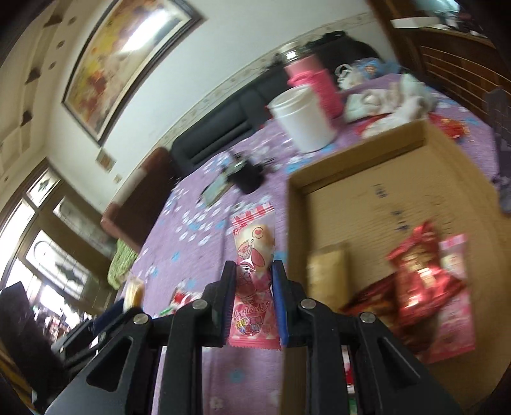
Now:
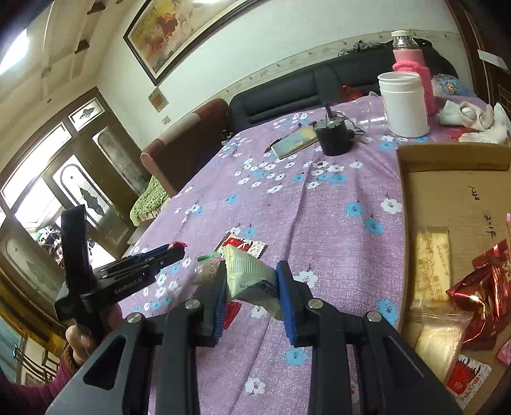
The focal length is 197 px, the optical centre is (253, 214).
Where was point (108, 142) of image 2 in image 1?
[70, 212]
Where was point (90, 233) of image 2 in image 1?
[78, 306]
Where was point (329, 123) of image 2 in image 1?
[235, 166]
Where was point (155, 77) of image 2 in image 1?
[97, 138]
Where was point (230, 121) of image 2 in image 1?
[175, 167]
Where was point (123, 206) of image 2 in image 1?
[100, 272]
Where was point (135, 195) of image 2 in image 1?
[108, 259]
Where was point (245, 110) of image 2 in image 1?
[186, 153]
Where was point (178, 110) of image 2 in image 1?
[125, 167]
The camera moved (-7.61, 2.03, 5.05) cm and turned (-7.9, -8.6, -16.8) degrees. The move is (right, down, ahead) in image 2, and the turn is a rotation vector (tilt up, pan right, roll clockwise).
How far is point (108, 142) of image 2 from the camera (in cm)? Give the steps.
Match in image 1: (70, 212)
Lens distortion: too large to triangulate
Depth ≈ 248.3 cm
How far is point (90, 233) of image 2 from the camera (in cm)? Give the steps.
Match in image 1: (78, 306)
Lens distortion: too large to triangulate
Depth ≈ 233.7 cm
